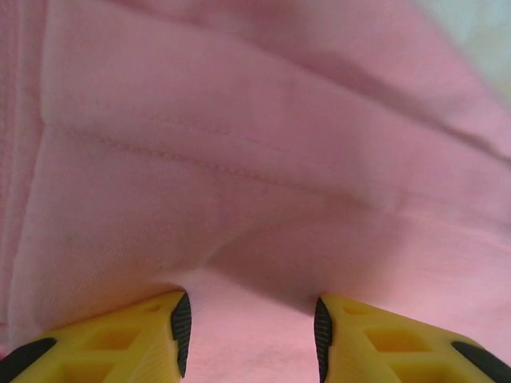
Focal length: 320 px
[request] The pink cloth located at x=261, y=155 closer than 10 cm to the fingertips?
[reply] yes
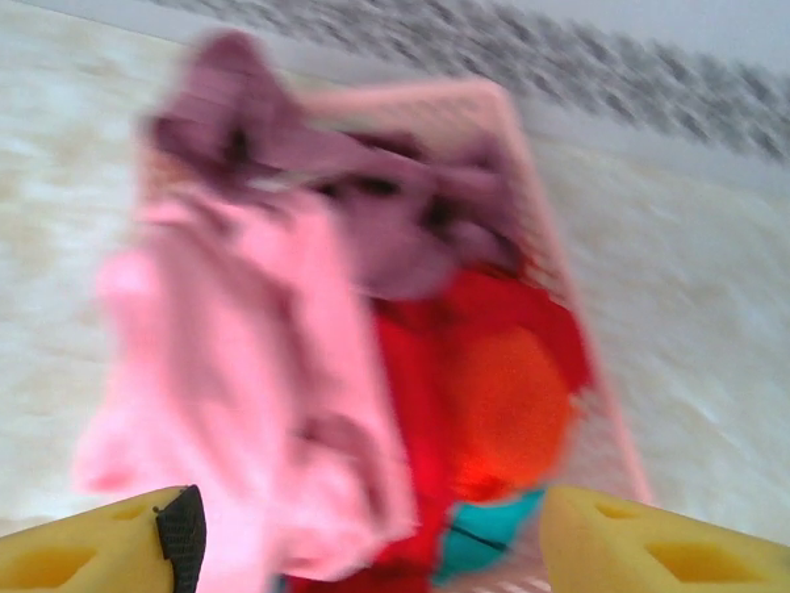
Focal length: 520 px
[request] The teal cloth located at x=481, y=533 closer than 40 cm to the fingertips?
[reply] yes
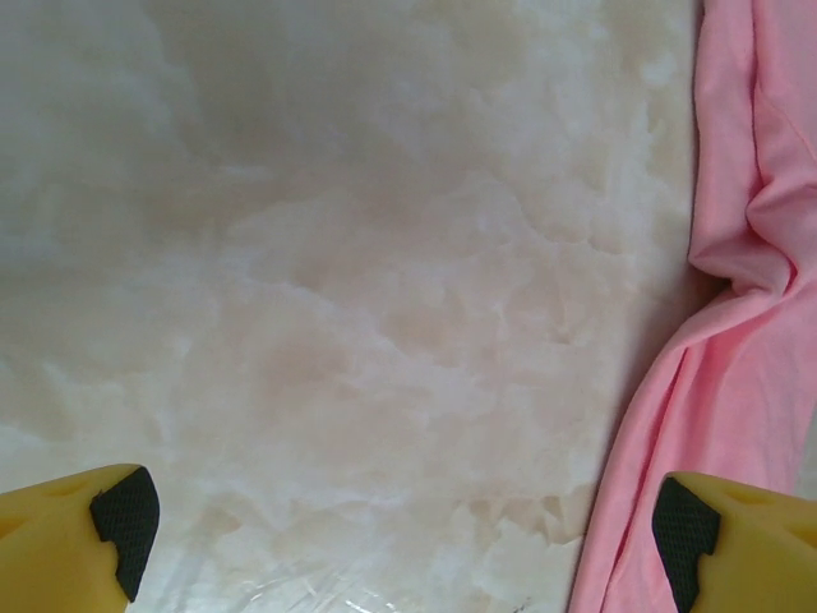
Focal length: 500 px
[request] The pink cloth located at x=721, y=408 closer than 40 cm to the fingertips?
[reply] yes
